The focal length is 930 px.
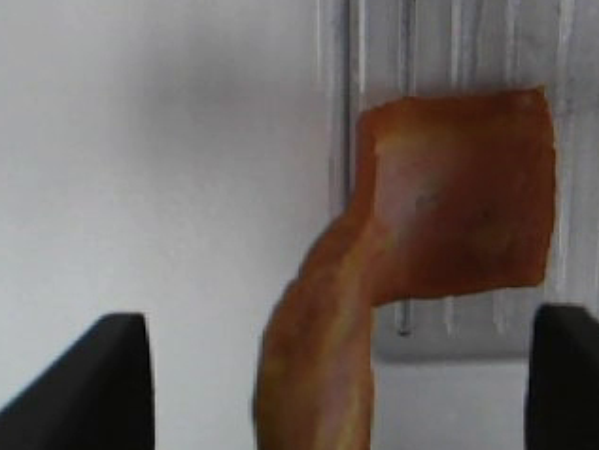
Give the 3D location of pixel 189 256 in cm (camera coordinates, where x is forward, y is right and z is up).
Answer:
(19.8, -2.3, -0.6)

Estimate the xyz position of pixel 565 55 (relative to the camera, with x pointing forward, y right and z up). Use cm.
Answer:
(18.6, 5.4, 3.4)

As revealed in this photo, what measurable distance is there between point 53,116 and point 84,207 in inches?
0.77

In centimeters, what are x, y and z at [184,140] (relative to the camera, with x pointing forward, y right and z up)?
(19.0, -2.3, 1.7)

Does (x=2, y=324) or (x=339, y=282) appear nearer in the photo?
(x=339, y=282)

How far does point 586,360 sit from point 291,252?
10.3 cm

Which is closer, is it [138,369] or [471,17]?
[138,369]

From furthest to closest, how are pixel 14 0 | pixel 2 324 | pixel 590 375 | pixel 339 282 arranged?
1. pixel 2 324
2. pixel 14 0
3. pixel 339 282
4. pixel 590 375

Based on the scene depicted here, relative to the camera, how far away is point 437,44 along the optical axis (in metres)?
0.185

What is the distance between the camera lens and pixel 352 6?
0.182 m

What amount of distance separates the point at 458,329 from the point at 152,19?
0.303 feet

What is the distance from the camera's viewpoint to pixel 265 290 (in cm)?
20.1

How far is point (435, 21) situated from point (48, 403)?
0.117 m

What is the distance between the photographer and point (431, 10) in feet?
0.599

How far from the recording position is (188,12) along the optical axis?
181 millimetres

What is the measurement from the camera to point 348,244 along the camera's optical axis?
12.6cm

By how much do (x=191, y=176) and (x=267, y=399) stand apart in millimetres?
94

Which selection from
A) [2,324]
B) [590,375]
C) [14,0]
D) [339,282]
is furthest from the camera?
[2,324]

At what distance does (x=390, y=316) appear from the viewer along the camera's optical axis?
0.666ft

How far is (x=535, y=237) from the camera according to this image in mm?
192

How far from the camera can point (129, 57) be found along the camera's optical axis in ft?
0.604

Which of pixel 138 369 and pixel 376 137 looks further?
pixel 376 137

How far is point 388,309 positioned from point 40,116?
83 millimetres
